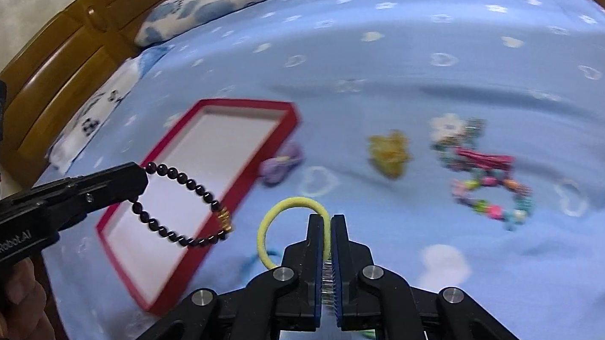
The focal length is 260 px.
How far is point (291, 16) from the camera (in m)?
0.630
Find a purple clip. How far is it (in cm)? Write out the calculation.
Location: (274, 170)
Edge pixels: (262, 179), (300, 148)
Apparent size = √((300 - 262)² + (179 - 148)²) = 49 px
Actual size ≈ 5.1 cm
Depth = focal length × actual size / apparent size = 260 × 5.1 / 49 = 27.1 cm
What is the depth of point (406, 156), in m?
0.242
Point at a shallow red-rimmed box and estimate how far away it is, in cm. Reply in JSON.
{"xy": [222, 140], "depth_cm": 35.6}
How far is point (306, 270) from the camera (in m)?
0.083
